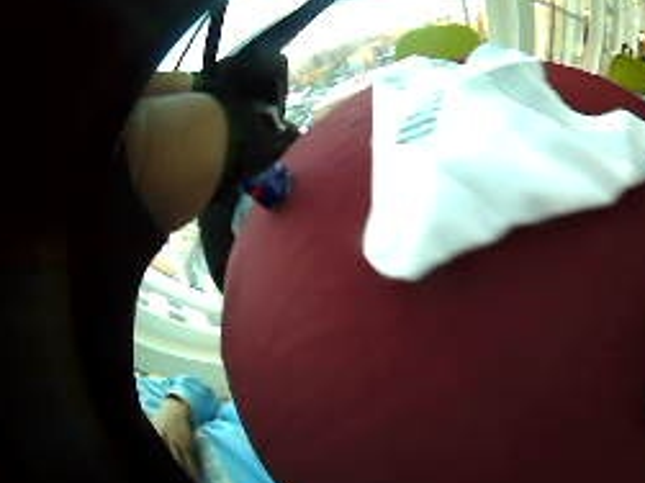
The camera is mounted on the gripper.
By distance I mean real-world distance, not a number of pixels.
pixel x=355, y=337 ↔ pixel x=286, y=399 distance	90mm.
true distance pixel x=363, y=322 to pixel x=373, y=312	10mm.
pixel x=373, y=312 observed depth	119mm.
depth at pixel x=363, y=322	121mm.
